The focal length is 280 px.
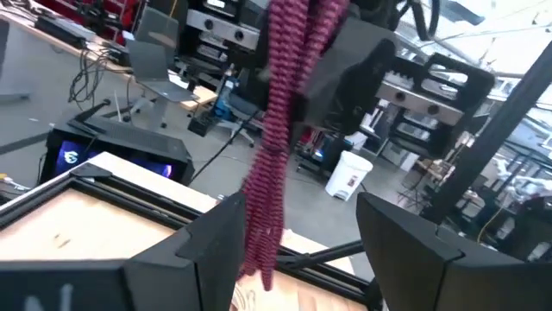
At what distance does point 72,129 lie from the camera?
3.524 ft

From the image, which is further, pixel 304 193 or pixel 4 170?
pixel 304 193

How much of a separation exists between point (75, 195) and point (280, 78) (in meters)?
0.634

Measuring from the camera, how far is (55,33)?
165.1cm

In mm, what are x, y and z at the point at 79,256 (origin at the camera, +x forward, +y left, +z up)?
(453, 325, -160)

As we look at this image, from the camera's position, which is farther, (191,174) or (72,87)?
(72,87)

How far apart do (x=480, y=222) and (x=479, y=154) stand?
4999 mm

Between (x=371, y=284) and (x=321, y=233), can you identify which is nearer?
(x=371, y=284)

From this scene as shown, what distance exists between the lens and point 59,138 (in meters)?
1.049

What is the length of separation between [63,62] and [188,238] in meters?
4.549

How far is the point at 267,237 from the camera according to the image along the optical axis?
0.124 meters

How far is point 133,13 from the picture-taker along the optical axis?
13.327 ft

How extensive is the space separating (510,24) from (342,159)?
8.858 ft

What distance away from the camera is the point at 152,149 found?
123.1 cm

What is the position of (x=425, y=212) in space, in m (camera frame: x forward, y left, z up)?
(0.608, -0.323, -0.118)

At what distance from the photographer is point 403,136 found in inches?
7.04

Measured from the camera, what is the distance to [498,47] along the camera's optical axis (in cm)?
362.6

